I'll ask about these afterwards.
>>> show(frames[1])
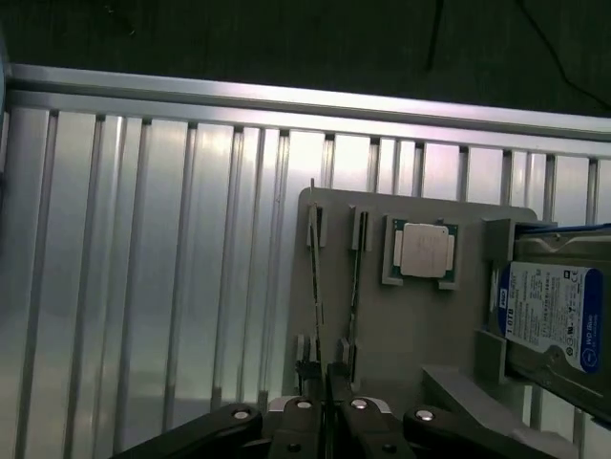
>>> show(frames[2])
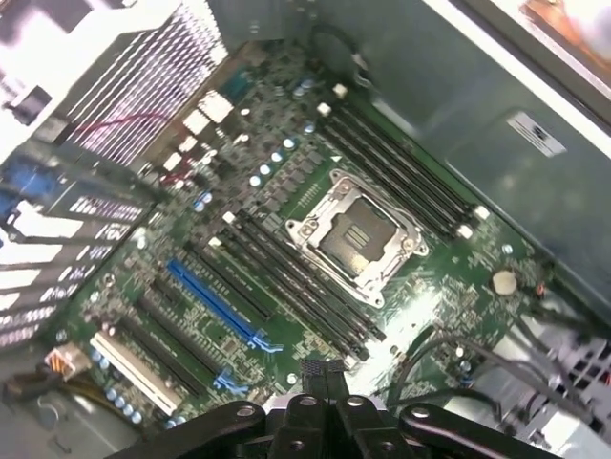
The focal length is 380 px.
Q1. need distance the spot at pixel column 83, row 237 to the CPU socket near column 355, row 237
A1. 19.9 centimetres.

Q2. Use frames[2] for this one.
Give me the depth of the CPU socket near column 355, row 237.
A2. 30.5 centimetres.

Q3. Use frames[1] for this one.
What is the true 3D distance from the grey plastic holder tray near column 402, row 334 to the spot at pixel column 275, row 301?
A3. 11.1 centimetres.

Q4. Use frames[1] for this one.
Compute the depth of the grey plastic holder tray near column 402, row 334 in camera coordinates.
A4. 31.8 centimetres.

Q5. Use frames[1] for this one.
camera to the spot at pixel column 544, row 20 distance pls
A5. 123.8 centimetres.

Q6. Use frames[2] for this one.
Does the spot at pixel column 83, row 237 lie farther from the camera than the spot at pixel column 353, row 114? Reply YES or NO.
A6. NO.

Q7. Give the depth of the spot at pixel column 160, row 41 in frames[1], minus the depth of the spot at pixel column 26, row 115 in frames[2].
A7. 100.2 centimetres.

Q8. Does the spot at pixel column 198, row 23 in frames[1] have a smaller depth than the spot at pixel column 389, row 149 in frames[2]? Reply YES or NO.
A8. NO.

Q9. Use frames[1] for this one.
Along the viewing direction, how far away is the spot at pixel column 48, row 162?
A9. 32.0 centimetres.

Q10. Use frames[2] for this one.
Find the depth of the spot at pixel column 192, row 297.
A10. 30.6 centimetres.

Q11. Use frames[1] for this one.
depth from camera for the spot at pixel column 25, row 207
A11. 31.6 centimetres.

